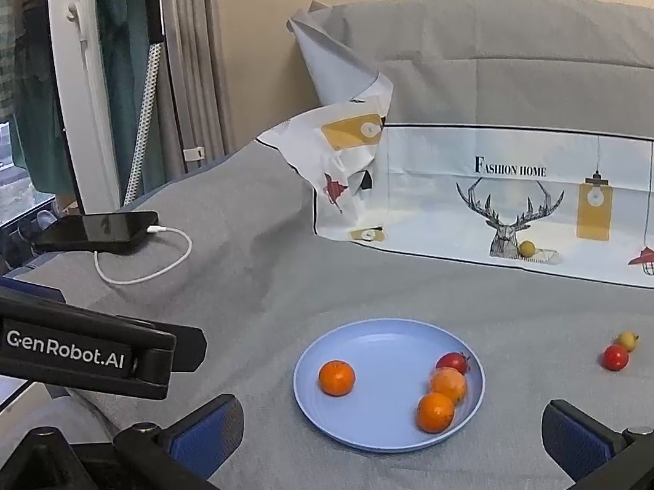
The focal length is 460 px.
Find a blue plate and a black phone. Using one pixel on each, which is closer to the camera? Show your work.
Blue plate: pixel (392, 356), depth ~ 51.9 cm
Black phone: pixel (119, 233), depth ~ 43.5 cm
Depths: 43.5 < 51.9
Closer: black phone
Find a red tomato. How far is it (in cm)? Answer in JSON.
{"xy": [457, 361], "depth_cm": 47.9}
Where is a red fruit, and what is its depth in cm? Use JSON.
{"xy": [614, 358], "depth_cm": 48.3}
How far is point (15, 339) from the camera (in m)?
0.102
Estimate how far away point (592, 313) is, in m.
0.580
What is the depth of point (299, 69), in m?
1.012
